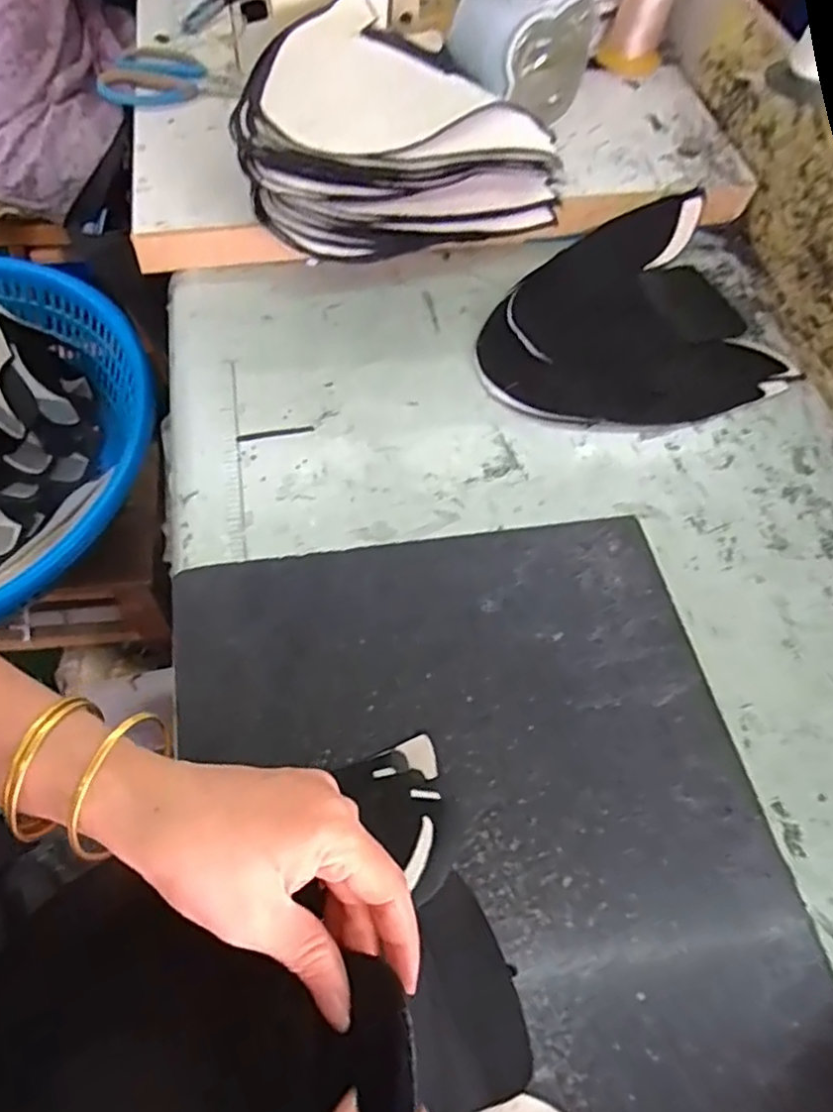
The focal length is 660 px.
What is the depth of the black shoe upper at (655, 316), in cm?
53.2
